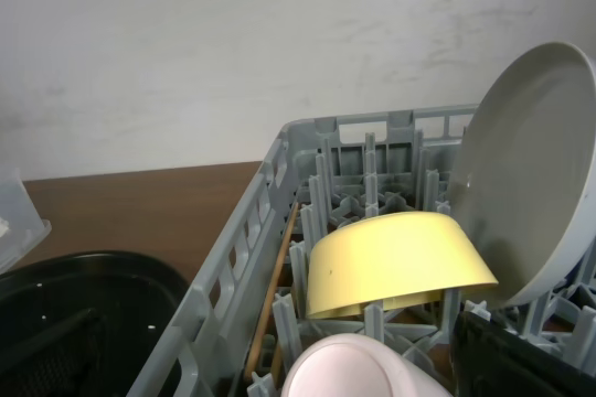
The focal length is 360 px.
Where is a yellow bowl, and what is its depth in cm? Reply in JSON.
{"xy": [398, 257], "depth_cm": 19.9}
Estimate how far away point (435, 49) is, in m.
0.527
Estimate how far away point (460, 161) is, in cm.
34.5
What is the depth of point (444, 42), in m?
0.522
